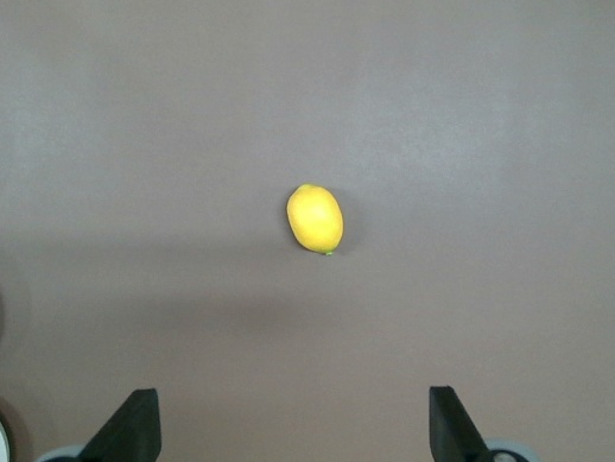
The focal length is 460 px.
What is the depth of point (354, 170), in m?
0.584
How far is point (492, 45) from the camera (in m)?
0.567
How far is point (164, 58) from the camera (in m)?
0.577
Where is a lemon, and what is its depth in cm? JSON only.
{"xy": [314, 211], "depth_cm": 54.7}
